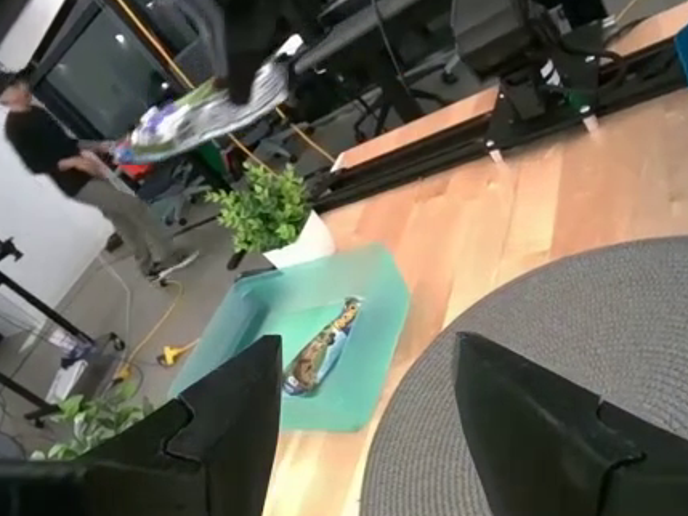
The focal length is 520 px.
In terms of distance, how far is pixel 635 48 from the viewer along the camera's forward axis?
0.624 metres

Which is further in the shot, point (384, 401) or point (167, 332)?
point (167, 332)

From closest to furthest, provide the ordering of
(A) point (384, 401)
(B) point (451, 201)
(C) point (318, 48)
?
(A) point (384, 401), (B) point (451, 201), (C) point (318, 48)

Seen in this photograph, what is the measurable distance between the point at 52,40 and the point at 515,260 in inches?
188.95

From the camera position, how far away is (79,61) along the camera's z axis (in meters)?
4.270

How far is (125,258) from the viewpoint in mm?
4785

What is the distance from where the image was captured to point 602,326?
402mm

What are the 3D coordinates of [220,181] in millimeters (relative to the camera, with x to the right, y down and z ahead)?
(-807, -494, 3336)

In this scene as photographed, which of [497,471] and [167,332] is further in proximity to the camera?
[167,332]

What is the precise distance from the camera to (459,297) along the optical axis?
519 millimetres

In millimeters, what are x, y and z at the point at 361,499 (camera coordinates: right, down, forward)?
(14, 196, 418)

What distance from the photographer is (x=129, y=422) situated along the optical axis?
0.487 meters

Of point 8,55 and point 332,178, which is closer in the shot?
point 332,178

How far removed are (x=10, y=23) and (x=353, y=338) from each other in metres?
4.907

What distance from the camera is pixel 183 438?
0.202 ft

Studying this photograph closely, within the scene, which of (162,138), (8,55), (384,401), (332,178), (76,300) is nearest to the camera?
(162,138)

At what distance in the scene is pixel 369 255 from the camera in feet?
1.825

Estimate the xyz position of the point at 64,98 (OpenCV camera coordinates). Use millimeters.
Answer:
(-2534, -1449, 4534)

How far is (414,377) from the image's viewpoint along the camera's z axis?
0.476 meters

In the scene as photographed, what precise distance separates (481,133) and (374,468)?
17.54 inches

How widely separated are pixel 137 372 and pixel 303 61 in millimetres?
2502

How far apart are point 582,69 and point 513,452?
0.626m

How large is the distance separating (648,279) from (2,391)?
437.9 cm
